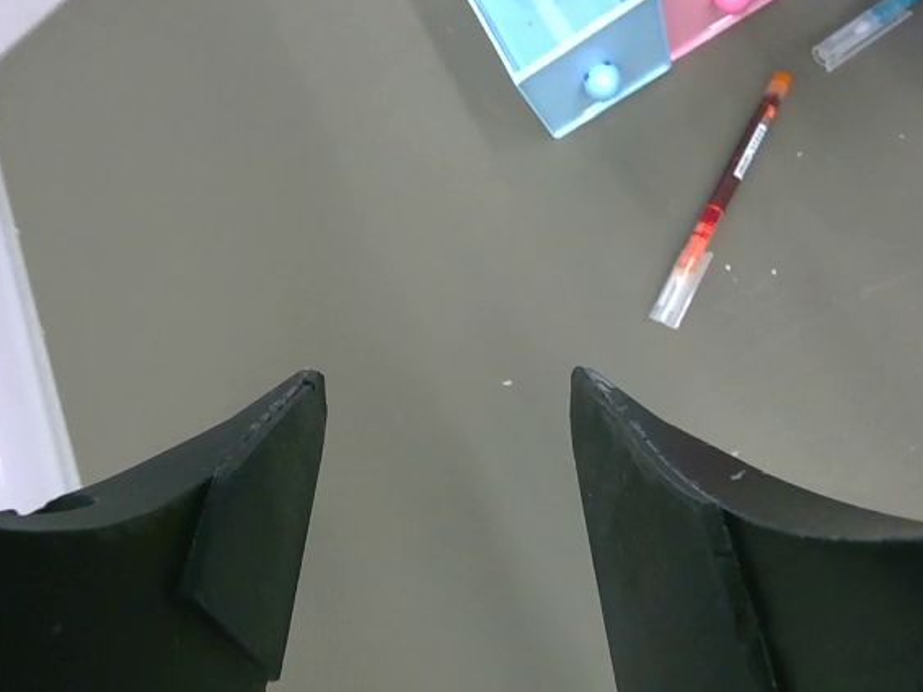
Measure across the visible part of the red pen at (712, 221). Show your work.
Actual span: about 14.2 cm
Edges: (662, 324), (786, 74)
Span in pixels = sqrt((786 - 662)^2 + (324 - 74)^2) = 279 px
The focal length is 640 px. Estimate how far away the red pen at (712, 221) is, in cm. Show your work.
Depth = focal length * actual span / span in pixels = 640 * 14.2 / 279 = 32.6 cm
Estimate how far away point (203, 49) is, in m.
0.483
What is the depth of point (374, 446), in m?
0.382
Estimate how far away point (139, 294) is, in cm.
47.0
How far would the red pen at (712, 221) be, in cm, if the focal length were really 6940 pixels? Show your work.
Depth = focal length * actual span / span in pixels = 6940 * 14.2 / 279 = 353.2 cm
